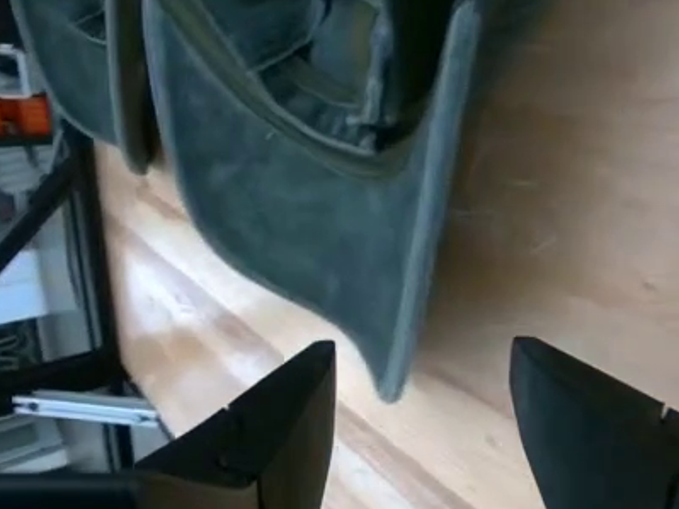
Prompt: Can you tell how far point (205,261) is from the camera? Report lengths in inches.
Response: Approximately 15.2 in.

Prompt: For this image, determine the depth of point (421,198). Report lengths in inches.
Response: Approximately 5.2 in.

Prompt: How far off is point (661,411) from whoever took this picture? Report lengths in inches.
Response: Approximately 2.7 in.

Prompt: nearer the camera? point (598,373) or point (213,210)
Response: Point (598,373).

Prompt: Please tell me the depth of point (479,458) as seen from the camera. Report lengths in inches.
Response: Approximately 7.7 in.

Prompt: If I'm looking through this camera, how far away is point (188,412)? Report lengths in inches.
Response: Approximately 19.1 in.

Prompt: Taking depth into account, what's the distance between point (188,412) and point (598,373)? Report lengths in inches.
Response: Approximately 17.8 in.

